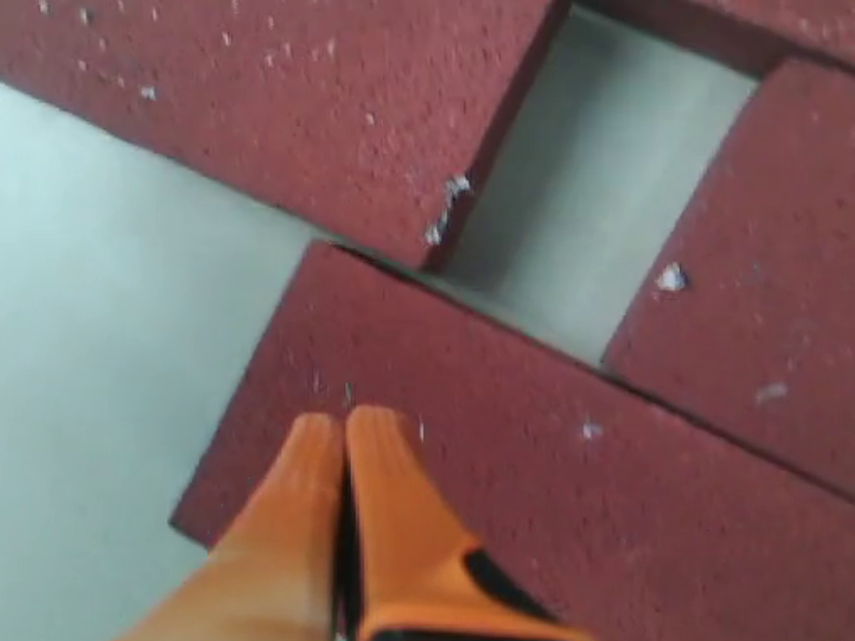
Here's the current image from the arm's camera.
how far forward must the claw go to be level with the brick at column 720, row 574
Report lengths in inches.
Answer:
4.1 inches from the fingertips.
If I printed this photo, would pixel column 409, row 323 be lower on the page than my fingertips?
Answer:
No.
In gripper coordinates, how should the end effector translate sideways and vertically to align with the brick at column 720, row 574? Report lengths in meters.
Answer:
It's 0.114 meters right and 0.110 meters down in the gripper's frame.
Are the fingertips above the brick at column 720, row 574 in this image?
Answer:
Yes.
